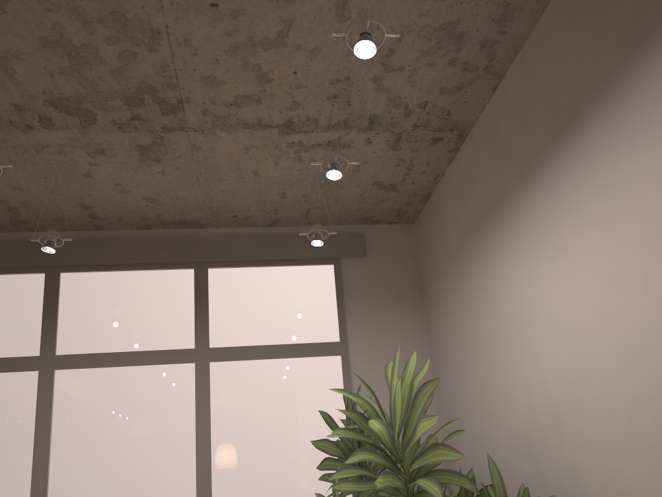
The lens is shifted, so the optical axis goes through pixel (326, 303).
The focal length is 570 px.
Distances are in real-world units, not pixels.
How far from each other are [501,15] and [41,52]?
6.39ft

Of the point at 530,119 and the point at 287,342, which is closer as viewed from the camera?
the point at 530,119

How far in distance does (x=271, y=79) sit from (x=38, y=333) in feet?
7.96

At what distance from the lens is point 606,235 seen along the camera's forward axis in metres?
2.03

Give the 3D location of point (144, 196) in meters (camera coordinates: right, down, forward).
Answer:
(-1.18, -0.69, 3.69)

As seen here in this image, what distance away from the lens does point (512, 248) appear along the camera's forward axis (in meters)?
2.78

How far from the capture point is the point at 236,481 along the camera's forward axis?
147 inches

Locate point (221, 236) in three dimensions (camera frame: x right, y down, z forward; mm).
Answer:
(-780, -499, 4224)

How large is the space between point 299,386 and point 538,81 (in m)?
2.41

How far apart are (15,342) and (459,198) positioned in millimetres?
3059

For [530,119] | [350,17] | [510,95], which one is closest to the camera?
[350,17]

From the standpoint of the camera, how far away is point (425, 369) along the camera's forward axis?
2.43 meters

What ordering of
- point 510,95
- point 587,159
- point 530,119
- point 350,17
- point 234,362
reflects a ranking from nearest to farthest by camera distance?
point 587,159, point 350,17, point 530,119, point 510,95, point 234,362

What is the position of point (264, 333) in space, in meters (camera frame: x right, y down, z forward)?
(-0.44, 0.21, 4.04)

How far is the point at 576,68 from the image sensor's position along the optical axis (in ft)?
7.16

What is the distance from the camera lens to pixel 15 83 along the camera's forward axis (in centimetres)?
258

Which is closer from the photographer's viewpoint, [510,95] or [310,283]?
[510,95]

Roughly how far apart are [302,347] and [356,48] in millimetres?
2474

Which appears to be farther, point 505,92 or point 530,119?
point 505,92

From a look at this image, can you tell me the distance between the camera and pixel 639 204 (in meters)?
1.86

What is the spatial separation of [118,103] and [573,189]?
2112 millimetres

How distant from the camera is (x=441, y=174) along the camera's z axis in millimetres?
3693

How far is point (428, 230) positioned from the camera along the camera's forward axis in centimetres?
408
